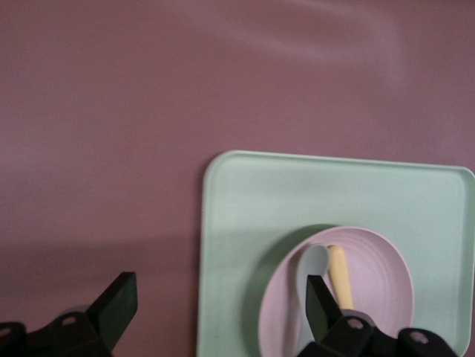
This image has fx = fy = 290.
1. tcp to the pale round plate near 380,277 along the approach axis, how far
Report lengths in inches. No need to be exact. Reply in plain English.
Looking down the gripper's axis, the fingertips are behind the pale round plate near 380,277 by 7 in.
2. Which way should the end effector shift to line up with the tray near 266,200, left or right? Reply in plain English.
For alignment with the tray near 266,200, the direction of travel is right.
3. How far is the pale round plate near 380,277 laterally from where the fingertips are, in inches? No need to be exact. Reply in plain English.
The TCP must translate sideways to align with the pale round plate near 380,277, by 7 in right.
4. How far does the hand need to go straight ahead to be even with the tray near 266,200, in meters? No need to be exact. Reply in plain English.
Moving straight along its axis, the tool tip reaches the level of the tray near 266,200 after 0.15 m.
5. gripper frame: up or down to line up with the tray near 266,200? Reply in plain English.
For pointing at the tray near 266,200, the required vertical shift in the end effector's frame is up.
